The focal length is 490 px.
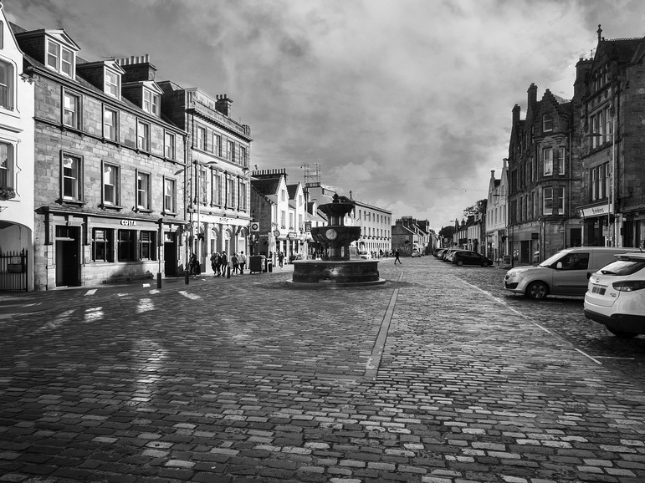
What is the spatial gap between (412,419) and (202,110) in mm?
35162

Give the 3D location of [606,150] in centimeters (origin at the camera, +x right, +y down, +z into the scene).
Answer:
(1886, -603, 3222)

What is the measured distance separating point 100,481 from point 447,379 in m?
4.33

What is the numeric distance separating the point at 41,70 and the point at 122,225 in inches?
353

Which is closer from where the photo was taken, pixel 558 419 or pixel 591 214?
pixel 558 419

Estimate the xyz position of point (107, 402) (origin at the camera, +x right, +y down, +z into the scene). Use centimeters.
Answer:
(-240, 180, 556)

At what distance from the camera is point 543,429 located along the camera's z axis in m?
4.67

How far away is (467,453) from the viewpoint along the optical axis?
13.5 feet

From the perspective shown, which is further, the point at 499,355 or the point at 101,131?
the point at 101,131

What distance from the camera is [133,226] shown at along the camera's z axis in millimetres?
29415

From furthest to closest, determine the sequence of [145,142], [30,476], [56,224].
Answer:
[145,142], [56,224], [30,476]

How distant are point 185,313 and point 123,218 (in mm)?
16925

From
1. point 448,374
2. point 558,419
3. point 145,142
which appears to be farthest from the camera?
point 145,142

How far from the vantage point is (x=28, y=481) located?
368 cm

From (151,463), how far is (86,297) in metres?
17.0

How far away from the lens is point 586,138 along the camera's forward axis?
35.2 metres

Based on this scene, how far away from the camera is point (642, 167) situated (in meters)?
29.3

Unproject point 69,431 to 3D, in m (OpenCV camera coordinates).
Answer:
(-2.37, 1.79, 4.69)

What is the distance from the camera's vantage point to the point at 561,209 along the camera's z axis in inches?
1736

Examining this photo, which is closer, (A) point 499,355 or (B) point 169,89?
(A) point 499,355

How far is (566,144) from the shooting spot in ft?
146

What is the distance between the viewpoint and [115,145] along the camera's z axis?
27815mm

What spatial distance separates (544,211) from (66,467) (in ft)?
154
